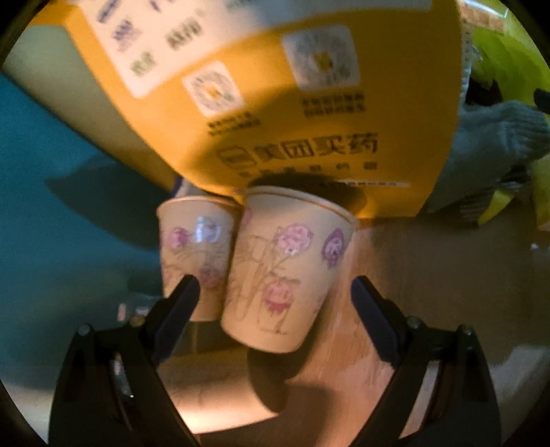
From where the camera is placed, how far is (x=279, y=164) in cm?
10.1

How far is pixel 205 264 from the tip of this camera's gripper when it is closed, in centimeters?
4.5

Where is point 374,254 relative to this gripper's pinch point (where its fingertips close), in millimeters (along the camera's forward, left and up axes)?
(10, -74, 13)

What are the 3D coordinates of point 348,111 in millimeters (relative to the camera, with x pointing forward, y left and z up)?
(65, -27, 40)

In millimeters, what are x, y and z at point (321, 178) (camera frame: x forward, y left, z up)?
(108, -25, 24)

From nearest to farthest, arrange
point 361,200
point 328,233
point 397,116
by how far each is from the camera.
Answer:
point 397,116 → point 328,233 → point 361,200

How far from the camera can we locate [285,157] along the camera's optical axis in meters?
0.096

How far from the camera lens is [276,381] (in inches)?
4.63

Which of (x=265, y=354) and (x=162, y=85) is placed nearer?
(x=162, y=85)

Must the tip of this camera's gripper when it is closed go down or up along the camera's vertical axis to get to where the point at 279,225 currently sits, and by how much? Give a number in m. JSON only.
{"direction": "up", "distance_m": 0.034}

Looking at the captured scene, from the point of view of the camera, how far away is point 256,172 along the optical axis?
11.1 cm

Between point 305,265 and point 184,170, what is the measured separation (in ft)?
0.284

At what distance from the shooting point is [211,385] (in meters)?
0.089

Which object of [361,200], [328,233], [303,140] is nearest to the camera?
[303,140]

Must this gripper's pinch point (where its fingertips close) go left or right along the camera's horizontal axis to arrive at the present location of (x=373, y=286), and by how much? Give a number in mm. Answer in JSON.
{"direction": "right", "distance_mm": 51}

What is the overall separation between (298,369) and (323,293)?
0.225 feet

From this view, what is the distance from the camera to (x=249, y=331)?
0.100 m

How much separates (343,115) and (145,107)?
8.5cm

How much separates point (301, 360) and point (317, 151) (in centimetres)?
13.7

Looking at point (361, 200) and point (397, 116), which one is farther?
point (361, 200)

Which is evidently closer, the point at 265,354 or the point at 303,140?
the point at 303,140

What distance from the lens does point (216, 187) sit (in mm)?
132

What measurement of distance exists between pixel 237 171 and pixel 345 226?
0.214ft

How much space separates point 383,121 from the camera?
0.212ft

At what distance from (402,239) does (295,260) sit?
90mm

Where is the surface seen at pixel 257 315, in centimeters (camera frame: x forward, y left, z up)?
(10.2, 0.8, -4.7)

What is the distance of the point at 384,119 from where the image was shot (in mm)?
63
